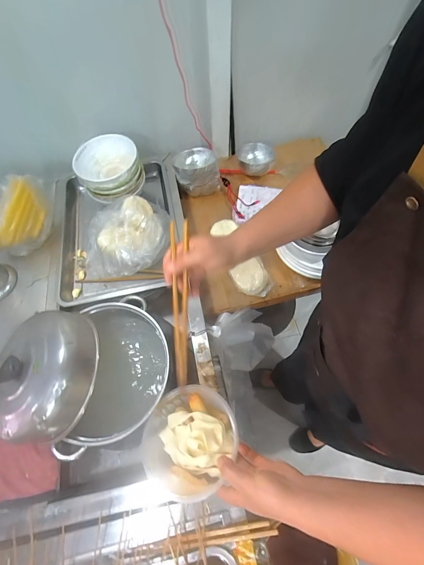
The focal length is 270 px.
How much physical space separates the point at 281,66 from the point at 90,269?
0.974 m

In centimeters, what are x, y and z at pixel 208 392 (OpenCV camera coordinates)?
(-0.7, 20.7, 50.0)

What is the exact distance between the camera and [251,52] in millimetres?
819

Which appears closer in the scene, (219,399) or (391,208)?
(391,208)

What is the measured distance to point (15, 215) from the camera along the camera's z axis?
0.666m

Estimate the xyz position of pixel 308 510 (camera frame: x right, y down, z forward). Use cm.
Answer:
(12.3, 29.0, 33.9)

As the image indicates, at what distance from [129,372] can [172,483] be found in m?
0.244

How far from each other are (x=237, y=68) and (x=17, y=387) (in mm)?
1002

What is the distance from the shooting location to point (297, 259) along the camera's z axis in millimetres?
725

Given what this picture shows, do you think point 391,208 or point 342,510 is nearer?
point 391,208

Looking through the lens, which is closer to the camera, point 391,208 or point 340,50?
point 391,208

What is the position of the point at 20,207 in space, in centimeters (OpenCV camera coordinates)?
(-47.9, -18.9, 66.8)

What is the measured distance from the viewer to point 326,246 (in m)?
0.682

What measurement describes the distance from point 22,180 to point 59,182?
0.203 meters

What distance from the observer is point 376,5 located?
39.55 inches

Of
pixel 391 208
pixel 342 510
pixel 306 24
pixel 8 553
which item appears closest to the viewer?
pixel 391 208

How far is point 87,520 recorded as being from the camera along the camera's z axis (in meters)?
0.497

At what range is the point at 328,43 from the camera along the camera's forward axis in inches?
40.12

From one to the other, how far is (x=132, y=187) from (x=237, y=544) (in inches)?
34.30

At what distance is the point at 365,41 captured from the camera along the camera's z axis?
107.1cm

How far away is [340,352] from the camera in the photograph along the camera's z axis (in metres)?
0.344

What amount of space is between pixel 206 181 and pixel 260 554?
35.94 inches

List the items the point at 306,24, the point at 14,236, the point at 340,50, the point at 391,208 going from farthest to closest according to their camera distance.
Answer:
1. the point at 340,50
2. the point at 306,24
3. the point at 14,236
4. the point at 391,208
